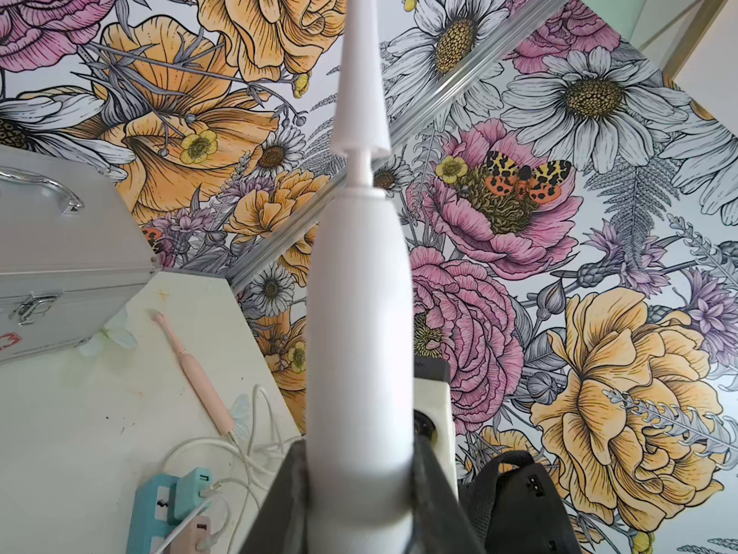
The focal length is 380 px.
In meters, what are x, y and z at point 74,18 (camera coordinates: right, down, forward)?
(-0.294, -0.242, 0.356)

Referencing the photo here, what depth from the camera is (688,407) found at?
649mm

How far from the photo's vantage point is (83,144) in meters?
0.467

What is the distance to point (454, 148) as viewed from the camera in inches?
31.69

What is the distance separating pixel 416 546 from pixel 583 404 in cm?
73.7

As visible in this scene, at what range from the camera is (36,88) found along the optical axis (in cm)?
38.7

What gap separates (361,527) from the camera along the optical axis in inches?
3.14

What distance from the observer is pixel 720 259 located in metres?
0.642

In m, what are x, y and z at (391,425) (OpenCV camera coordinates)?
(0.004, 0.028, 0.080)

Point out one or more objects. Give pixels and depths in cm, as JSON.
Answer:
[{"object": "chrome handle", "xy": [19, 176], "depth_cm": 36.7}, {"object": "pale table", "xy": [8, 477], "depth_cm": 37.9}, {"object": "pink toothbrush", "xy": [191, 370], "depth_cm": 63.3}, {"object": "teal adapter", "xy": [191, 491], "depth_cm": 44.8}, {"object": "latch", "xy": [34, 308], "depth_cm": 36.2}, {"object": "white electric toothbrush", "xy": [361, 359], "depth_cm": 7.7}]

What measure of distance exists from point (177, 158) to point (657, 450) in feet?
2.936

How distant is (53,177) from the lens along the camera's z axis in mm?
409

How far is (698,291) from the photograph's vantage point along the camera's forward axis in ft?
2.132

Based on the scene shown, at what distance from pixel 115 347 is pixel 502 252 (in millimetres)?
681

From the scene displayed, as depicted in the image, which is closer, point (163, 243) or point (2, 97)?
point (2, 97)

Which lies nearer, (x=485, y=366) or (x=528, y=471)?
(x=528, y=471)

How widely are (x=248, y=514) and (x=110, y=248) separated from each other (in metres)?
0.413

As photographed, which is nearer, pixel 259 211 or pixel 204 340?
pixel 204 340
